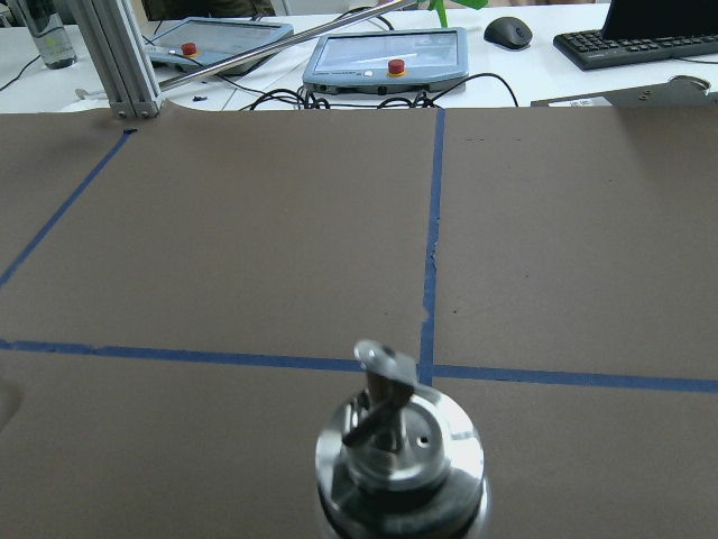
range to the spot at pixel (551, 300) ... 0.415 m
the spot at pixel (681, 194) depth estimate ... 0.498 m
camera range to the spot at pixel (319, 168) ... 0.581 m
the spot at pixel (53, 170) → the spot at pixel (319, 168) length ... 0.326 m
